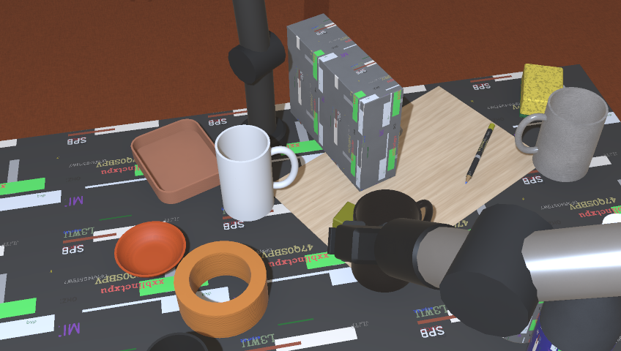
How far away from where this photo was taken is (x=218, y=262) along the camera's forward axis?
975mm

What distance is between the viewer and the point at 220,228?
3.448 feet

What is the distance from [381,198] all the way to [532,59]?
4.866 ft

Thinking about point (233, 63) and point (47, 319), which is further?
point (233, 63)

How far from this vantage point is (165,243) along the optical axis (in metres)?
1.027

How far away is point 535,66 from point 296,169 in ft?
1.490

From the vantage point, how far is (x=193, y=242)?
103.4cm

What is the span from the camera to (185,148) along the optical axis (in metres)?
1.159

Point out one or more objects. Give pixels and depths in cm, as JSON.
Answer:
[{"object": "mug", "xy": [564, 138], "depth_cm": 104.7}, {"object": "pen", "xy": [480, 152], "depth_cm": 113.5}]

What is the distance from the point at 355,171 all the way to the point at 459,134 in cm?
20.1

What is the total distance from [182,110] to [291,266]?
1.221 m

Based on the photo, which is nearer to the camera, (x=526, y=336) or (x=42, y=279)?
(x=526, y=336)

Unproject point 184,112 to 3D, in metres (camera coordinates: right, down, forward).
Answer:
(-0.353, -0.177, 2.133)

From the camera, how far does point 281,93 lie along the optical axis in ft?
7.167

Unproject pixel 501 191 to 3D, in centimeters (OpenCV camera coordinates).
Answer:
(27.4, 2.3, 109.1)

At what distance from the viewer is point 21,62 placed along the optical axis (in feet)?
7.551

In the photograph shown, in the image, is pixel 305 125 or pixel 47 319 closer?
pixel 47 319

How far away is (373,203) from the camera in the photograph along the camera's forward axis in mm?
965
